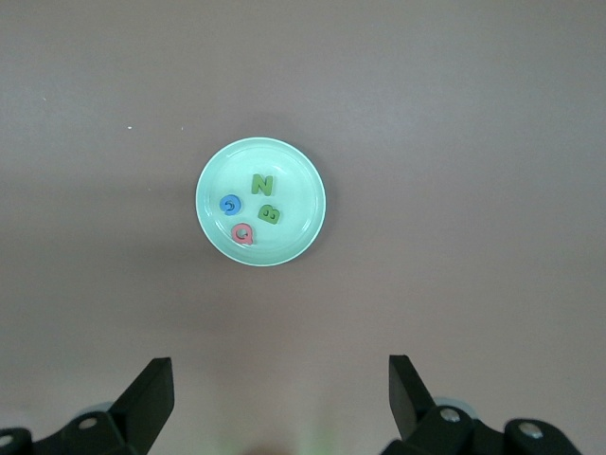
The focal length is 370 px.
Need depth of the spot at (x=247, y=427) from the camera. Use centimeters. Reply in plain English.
Along the camera's viewing axis, the spot at (x=247, y=427) is 67.4 centimeters out.
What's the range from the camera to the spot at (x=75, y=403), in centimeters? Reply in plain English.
Relative to the camera, the spot at (x=75, y=403) sits at a depth of 67.2 centimeters.
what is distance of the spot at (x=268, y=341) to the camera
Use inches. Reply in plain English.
The distance between the lens and the spot at (x=268, y=341) is 25.0 inches.
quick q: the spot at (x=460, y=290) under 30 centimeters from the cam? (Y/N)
N.
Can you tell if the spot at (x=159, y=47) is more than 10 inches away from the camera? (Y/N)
Y.
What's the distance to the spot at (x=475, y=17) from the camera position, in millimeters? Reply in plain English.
The z-distance from the camera to the spot at (x=475, y=17) is 515 millimeters.
